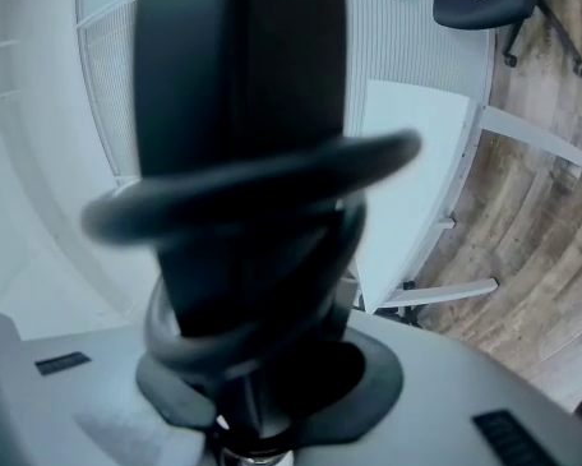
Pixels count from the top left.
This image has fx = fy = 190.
Query: Please compare the spot at [397, 110] and the spot at [380, 285] and say which is nearer to the camera.
Result: The spot at [397, 110] is nearer the lens.
Query: How much distance separates the camera from the spot at [398, 68]?
Result: 0.583m.
Query: Distance from camera: which is greater, the spot at [406, 59] or the spot at [439, 233]?
Result: The spot at [439, 233] is the more distant one.
